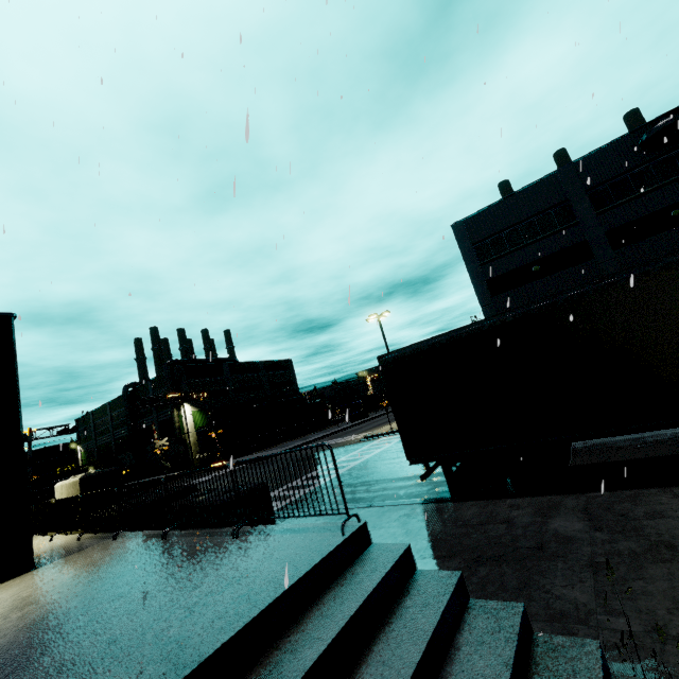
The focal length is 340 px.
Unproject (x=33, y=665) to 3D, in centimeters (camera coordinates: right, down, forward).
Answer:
(-254, 271, 282)

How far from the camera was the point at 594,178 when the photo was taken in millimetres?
23484

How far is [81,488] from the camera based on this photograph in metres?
8.98

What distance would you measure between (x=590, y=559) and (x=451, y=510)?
3153mm

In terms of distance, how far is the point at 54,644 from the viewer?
10.1ft

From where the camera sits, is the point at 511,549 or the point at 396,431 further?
the point at 396,431

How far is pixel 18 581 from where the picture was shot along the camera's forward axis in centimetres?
570

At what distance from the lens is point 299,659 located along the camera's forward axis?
2.42 m

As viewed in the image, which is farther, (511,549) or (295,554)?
(511,549)

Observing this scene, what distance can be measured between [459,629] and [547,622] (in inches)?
55.3

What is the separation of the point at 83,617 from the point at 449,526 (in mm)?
5781

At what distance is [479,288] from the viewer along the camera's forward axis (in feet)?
90.2

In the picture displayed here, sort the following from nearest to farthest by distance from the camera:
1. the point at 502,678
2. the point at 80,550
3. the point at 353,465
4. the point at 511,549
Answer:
the point at 502,678 < the point at 511,549 < the point at 80,550 < the point at 353,465

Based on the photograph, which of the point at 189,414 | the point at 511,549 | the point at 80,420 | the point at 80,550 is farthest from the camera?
the point at 80,420

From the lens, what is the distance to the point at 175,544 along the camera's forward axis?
17.4 ft

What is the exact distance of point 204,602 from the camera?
3.12 m

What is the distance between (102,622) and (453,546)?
501 cm

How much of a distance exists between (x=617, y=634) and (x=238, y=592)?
12.0 ft

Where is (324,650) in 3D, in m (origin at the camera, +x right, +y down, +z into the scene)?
(-0.11, 2.25, 2.45)

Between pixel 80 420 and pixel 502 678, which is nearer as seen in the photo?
pixel 502 678

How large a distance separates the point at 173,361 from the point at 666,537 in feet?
180

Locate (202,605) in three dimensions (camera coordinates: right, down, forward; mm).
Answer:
(-1240, 2399, 3064)

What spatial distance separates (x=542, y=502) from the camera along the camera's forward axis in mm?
6582
